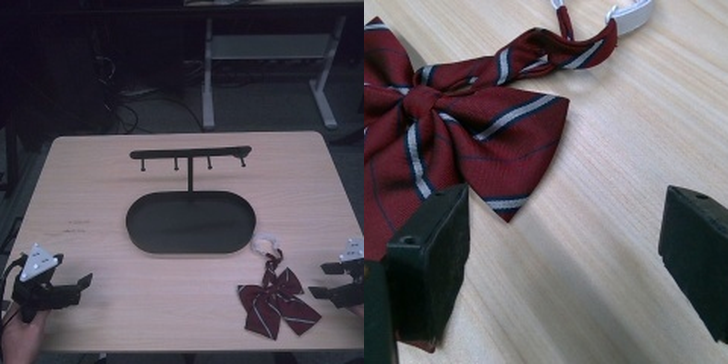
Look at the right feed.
What distance separates the spot at pixel (660, 349) from the camera? I need it in mm. Format: JSON
Answer: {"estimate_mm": 115}
What distance separates the spot at pixel (672, 221) from the camera? I need it in mm. Format: JSON
Answer: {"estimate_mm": 93}
What distance separates the spot at pixel (567, 32) from the camera? I need it in mm. Format: JSON
Answer: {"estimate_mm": 168}
What distance separates the spot at pixel (582, 90) from the camera? I need it in mm. Format: JSON
Answer: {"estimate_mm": 159}
What distance separates the spot at pixel (472, 113) from the camera? I need it in mm. Format: JSON
Answer: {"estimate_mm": 144}
What distance separates the spot at pixel (575, 111) from the camera? I need it in mm. Format: JSON
Answer: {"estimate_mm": 155}
Where along the depth axis is the spot at pixel (536, 52), counting from the camera? I need it in mm. Format: JSON
Answer: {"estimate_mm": 164}
distance from the spot at pixel (672, 221) to the spot at pixel (575, 111)? I need it in mm. Format: JSON
Answer: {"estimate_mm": 79}
